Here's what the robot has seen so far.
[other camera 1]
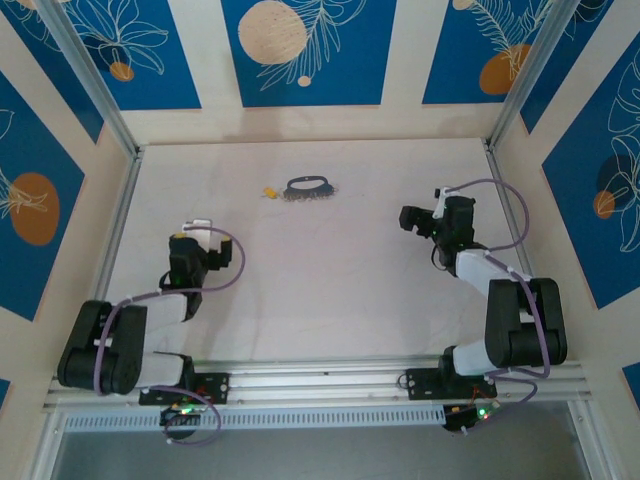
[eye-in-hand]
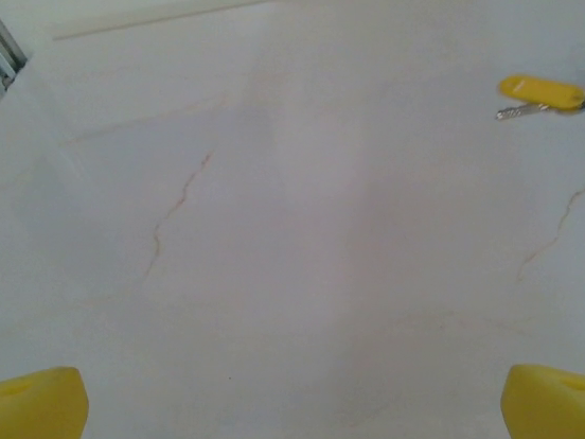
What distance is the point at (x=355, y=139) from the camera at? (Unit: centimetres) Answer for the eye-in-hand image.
~26.4 cm
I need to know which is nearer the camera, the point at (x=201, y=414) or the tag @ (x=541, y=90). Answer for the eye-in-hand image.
the point at (x=201, y=414)
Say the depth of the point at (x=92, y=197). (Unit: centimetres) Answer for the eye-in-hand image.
~26.8 cm
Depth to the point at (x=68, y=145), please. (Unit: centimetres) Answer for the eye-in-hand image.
~31.1 cm
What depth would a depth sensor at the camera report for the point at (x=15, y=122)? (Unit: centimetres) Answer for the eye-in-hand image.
~34.6 cm
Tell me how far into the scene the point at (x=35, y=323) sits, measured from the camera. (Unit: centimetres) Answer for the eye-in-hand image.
~21.0 cm
